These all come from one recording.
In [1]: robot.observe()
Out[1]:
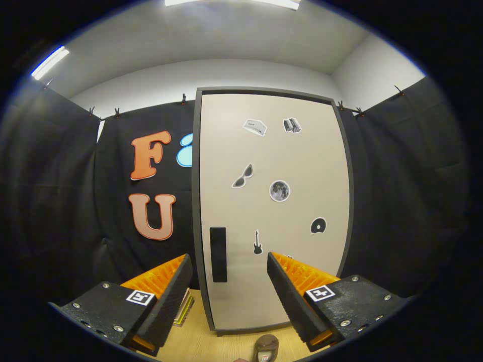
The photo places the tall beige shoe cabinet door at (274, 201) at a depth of 315 millimetres.
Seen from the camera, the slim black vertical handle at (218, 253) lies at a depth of 294 millimetres.
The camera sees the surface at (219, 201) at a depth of 307 millimetres.
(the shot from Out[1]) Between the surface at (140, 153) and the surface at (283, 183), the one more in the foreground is the surface at (283, 183).
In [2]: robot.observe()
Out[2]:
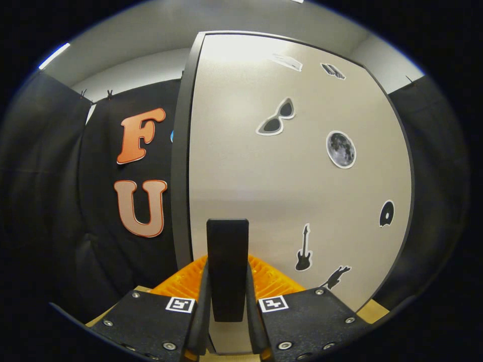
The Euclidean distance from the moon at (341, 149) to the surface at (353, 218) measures 89 millimetres.
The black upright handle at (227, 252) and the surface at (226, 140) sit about 110 millimetres from each other.
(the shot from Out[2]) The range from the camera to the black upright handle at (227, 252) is 111 millimetres.
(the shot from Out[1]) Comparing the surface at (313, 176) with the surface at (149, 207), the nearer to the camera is the surface at (313, 176).
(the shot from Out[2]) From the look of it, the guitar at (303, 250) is 147 millimetres from the camera.
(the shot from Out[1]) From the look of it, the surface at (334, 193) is 329 millimetres from the camera.
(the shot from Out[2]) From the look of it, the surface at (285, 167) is 150 millimetres from the camera.
